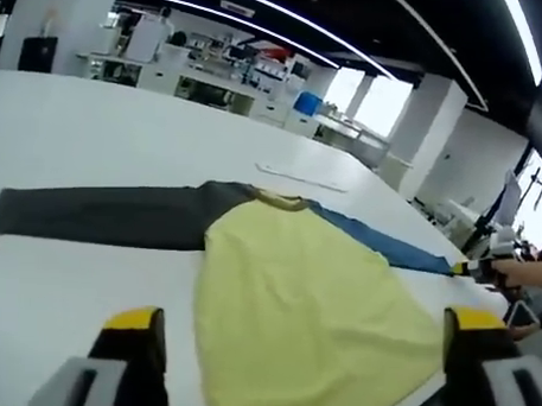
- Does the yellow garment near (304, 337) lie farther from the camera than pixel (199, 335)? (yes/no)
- yes
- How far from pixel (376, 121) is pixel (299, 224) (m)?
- approx. 5.951 metres
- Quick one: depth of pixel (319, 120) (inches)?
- approx. 109.1 inches
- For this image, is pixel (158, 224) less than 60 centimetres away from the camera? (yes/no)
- yes
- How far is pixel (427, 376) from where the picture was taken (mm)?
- approx. 219 millimetres
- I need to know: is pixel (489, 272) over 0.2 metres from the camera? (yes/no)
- yes
